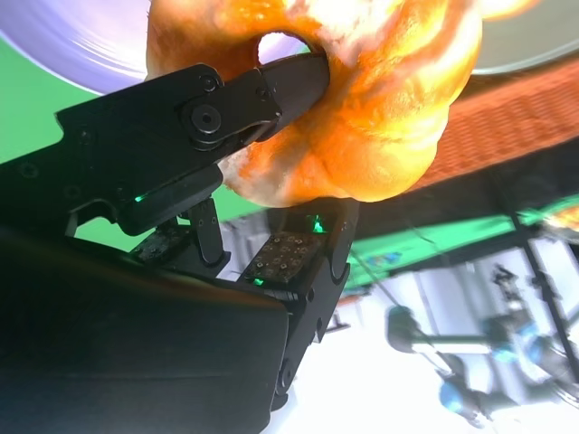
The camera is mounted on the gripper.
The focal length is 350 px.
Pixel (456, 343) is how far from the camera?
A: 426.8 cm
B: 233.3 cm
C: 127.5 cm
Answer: C
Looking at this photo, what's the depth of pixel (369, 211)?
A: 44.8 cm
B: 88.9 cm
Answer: B
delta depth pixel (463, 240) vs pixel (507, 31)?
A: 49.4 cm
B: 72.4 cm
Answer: B
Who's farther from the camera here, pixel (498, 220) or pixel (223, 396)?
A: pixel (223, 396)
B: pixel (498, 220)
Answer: B
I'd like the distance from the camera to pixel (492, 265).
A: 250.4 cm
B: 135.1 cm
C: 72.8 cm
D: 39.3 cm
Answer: B
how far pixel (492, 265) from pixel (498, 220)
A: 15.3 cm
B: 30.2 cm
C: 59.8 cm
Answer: C
